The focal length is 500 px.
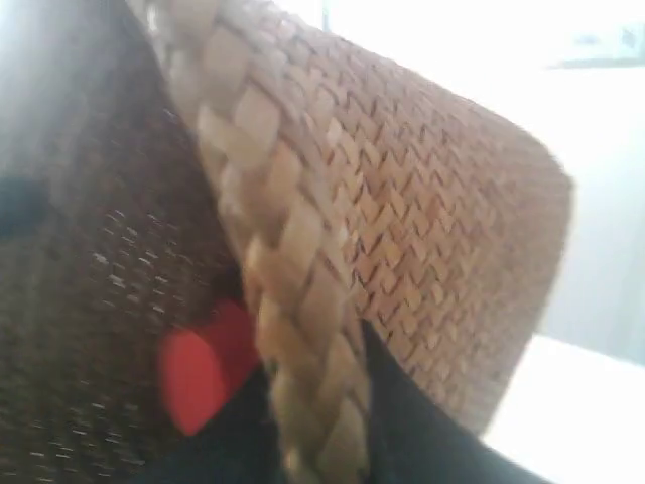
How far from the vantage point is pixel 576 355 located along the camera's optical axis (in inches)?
28.42

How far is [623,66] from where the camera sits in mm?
655

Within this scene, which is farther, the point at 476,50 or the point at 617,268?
the point at 476,50

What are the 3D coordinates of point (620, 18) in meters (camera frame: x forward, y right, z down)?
(0.674, 0.402, -0.273)

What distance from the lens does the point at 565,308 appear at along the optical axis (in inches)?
30.18

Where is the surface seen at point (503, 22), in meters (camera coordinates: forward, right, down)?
(0.793, 0.288, -0.314)

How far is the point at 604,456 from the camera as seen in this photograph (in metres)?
0.56

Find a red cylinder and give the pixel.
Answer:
[197,378]

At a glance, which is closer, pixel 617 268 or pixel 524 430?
pixel 524 430

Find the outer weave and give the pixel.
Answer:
(433, 223)

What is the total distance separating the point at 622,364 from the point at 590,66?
16.47 inches

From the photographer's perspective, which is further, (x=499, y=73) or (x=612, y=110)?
(x=499, y=73)

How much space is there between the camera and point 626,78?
64.7 cm

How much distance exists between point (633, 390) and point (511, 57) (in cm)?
50.9

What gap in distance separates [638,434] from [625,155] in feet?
1.14

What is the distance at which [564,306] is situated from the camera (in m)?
0.77

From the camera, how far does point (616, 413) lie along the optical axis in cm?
61.4

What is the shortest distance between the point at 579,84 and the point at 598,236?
215mm

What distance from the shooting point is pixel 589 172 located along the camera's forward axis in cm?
70.6
